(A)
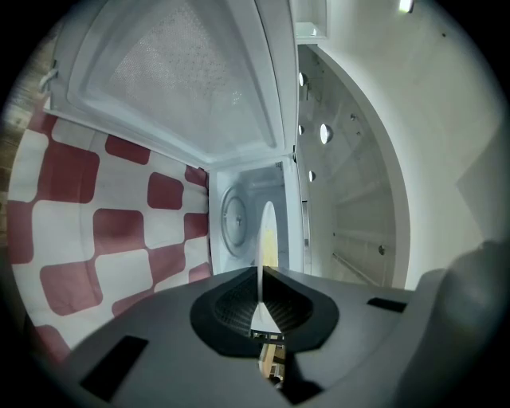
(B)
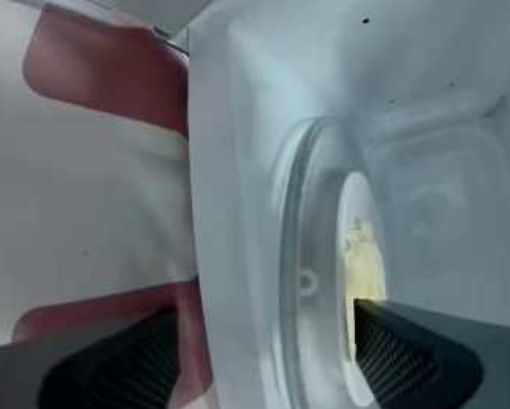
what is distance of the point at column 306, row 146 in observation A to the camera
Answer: 580 centimetres
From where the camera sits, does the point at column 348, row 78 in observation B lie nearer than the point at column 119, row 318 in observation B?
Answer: No
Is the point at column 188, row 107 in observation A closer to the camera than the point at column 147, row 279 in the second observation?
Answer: No
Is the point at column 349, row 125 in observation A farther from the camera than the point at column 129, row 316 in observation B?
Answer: Yes
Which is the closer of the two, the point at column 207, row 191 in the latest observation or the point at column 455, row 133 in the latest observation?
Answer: The point at column 207, row 191 in the latest observation
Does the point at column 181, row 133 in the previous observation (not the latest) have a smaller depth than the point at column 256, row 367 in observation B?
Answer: No
